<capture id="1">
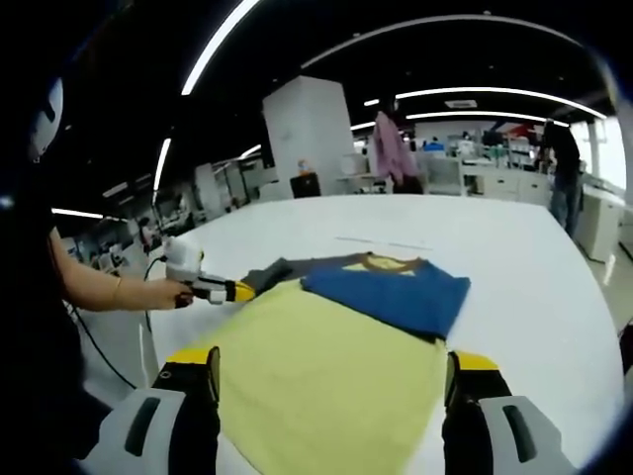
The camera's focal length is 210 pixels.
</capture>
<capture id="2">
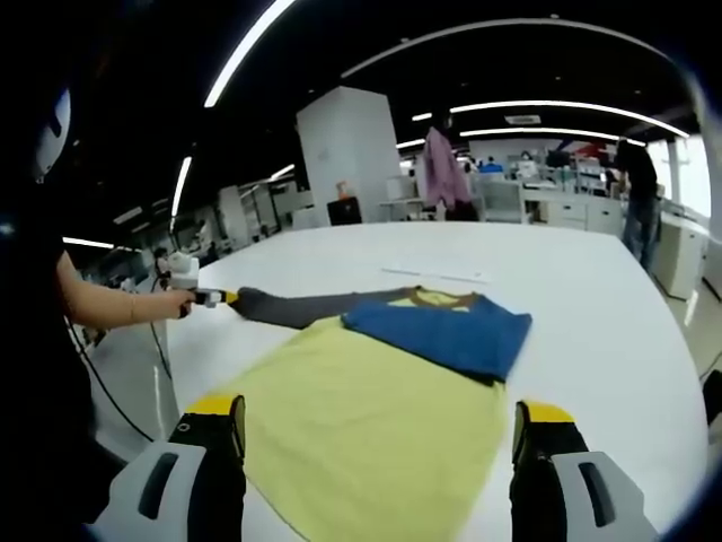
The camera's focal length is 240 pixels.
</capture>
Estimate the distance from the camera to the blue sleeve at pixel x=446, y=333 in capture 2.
0.33 metres

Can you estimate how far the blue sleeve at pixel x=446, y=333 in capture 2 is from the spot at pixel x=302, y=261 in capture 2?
0.70 metres

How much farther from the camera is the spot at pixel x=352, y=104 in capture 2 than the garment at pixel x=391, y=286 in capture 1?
2.22 metres

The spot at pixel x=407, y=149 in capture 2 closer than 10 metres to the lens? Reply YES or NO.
YES

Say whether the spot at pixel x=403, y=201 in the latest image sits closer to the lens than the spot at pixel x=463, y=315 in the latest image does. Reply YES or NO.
NO

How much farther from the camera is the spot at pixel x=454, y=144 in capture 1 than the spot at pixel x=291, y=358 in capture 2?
4.19 metres

